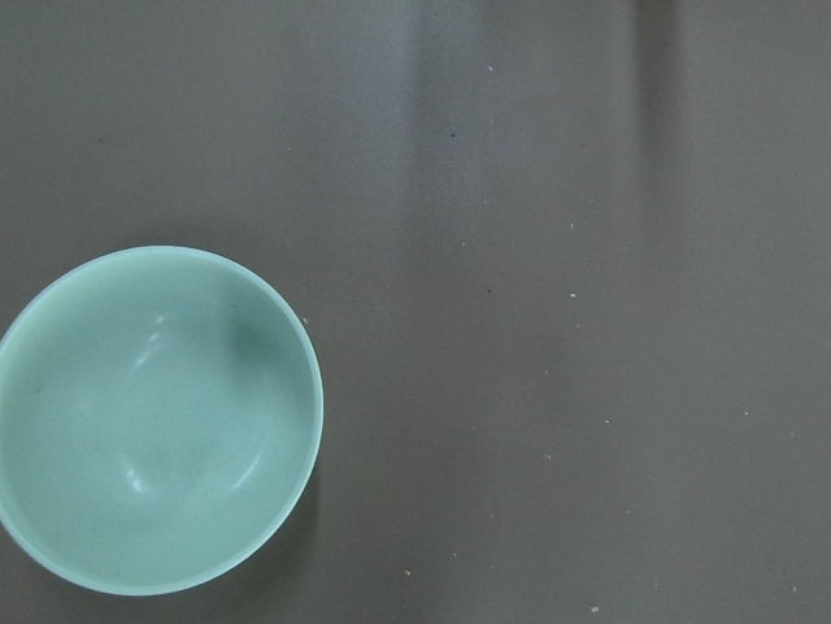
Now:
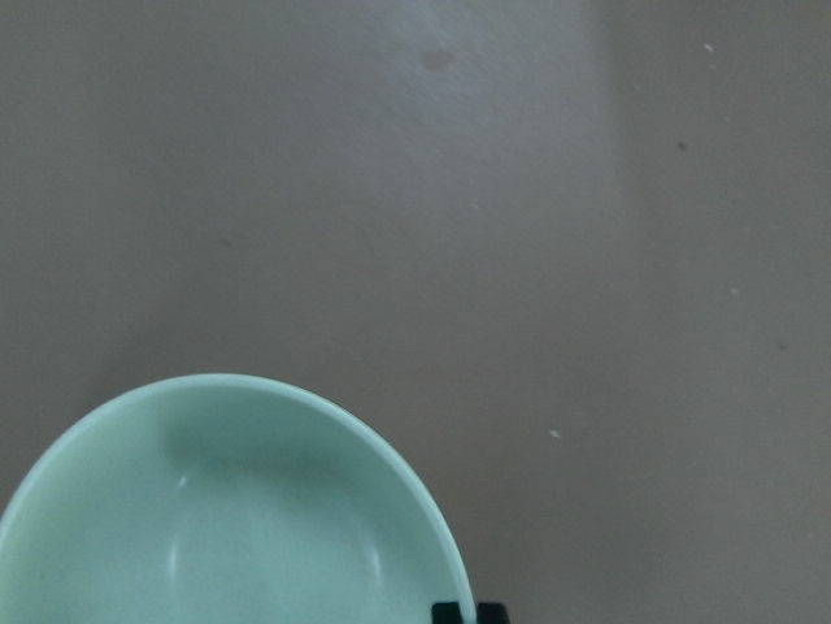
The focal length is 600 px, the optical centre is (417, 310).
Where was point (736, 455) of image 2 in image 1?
[380, 337]
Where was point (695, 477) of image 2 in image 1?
[344, 346]
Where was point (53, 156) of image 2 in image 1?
out of view
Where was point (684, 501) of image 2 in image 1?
[331, 362]
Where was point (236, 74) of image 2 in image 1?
out of view
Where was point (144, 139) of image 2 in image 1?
out of view
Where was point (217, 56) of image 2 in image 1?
out of view
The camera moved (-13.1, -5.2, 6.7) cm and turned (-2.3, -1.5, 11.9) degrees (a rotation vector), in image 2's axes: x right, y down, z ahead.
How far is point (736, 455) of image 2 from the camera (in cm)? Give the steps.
Same point in image 1: (380, 337)
Lens distortion: small
Corrected for the turn = (380, 337) rotated by (2.3, 1.5, -11.9) degrees = (400, 318)
Shift in x = 400 - 736 = -336 px
Pixels from centre = 400 - 417 = -17 px
Depth = (focal length * move right - pixels from centre * move ahead) / shift = (600 * (-13.1) - (-17) * 6.7) / (-336) = (-7860 - (-113.9)) / (-336) = -7746.1 / (-336) = 23.1 cm
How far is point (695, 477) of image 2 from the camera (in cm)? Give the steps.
Same point in image 1: (344, 346)
Lens distortion: small
Corrected for the turn = (344, 346) rotated by (2.3, 1.5, -11.9) degrees = (366, 335)
Shift in x = 366 - 695 = -329 px
Pixels from centre = 366 - 417 = -51 px
Depth = (focal length * move right - pixels from centre * move ahead) / shift = (600 * (-13.1) - (-51) * 6.7) / (-329) = (-7860 - (-341.7)) / (-329) = -7518.3 / (-329) = 22.9 cm
